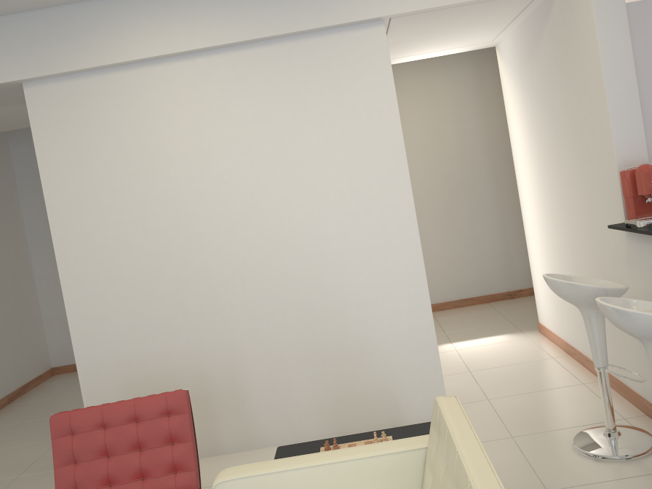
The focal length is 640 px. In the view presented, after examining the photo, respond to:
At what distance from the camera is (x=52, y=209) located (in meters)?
4.46

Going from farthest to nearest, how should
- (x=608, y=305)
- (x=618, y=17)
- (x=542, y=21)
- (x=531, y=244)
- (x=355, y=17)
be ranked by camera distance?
(x=531, y=244) > (x=542, y=21) > (x=355, y=17) > (x=618, y=17) > (x=608, y=305)

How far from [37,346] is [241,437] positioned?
439cm

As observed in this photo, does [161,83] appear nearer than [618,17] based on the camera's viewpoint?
No

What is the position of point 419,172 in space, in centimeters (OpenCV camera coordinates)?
(113, -88, 776)

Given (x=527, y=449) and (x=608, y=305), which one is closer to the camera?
(x=608, y=305)

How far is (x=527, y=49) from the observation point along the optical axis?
198 inches

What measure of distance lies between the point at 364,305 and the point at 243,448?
131cm

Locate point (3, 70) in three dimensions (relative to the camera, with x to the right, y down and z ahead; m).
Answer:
(-2.15, -1.16, 4.30)

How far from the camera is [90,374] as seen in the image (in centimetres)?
456

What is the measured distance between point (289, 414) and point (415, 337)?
3.36 ft

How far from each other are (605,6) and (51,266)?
269 inches

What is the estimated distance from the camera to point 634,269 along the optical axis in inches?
149

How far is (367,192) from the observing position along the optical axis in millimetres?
4374

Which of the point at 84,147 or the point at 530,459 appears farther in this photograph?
the point at 84,147

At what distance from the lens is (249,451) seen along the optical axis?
455cm

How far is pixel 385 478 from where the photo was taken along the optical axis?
2.34 m

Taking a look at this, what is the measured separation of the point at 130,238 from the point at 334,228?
4.60 feet

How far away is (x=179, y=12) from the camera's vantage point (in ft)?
13.8

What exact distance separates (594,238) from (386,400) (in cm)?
180

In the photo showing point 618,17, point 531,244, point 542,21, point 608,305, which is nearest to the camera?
point 608,305

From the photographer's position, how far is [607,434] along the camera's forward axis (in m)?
3.65

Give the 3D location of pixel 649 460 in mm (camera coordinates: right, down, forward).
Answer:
(1712, 1145, 3420)
